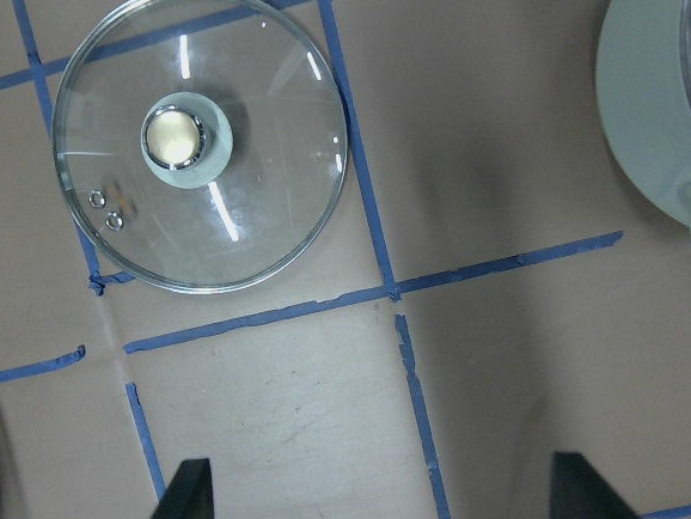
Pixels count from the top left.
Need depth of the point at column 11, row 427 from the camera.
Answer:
about 48.3 cm
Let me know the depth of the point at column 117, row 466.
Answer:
about 48.2 cm
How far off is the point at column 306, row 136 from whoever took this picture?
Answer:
about 43.6 cm
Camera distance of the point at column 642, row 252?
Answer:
about 43.2 cm
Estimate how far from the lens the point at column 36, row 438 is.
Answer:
about 48.3 cm
